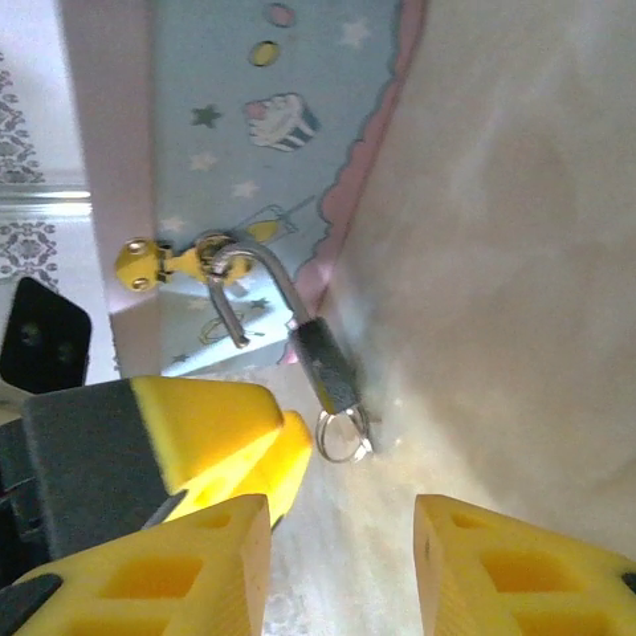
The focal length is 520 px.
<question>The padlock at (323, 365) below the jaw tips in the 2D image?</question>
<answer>no</answer>
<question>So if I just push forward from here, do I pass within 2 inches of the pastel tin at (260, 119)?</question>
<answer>no</answer>
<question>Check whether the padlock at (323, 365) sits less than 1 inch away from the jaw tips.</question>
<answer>no</answer>
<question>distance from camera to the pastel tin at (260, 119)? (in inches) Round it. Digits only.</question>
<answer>5</answer>
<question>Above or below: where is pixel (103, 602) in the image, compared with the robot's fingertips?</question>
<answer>below</answer>
